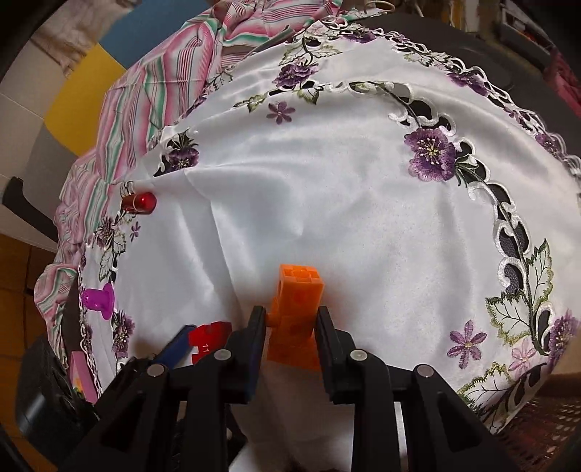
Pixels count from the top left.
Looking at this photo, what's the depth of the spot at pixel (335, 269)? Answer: 14.8 centimetres.
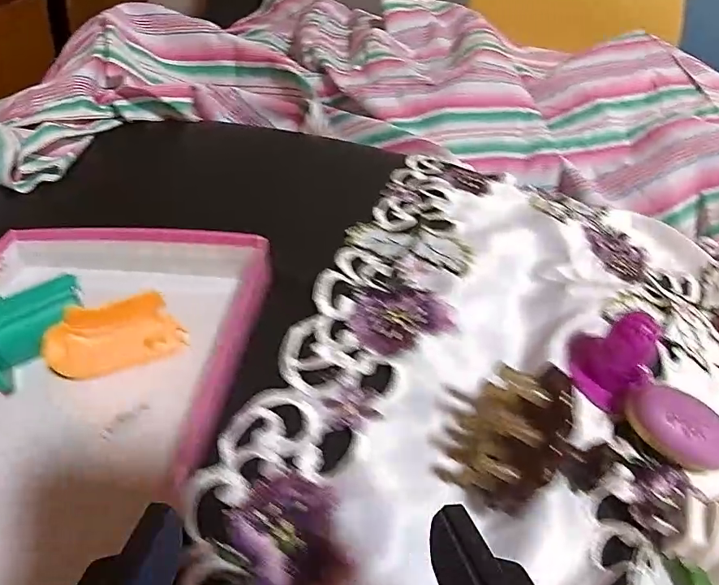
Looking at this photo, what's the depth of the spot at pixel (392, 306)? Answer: 27.0 centimetres.
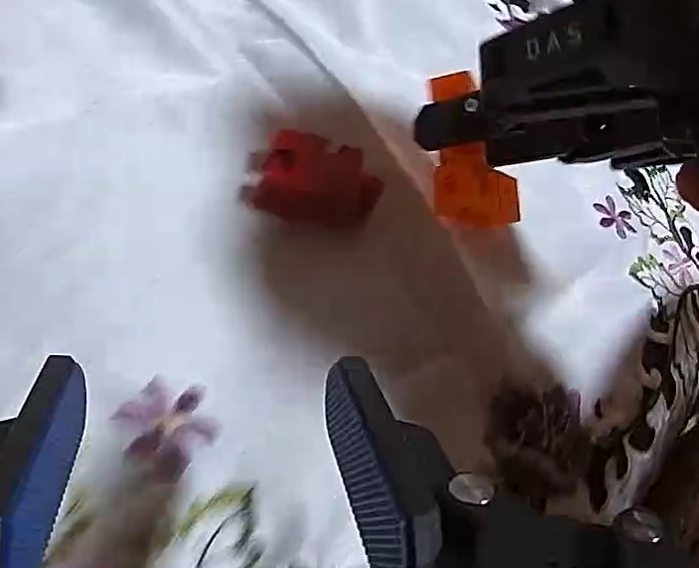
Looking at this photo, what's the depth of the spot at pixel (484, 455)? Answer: 20.7 centimetres.
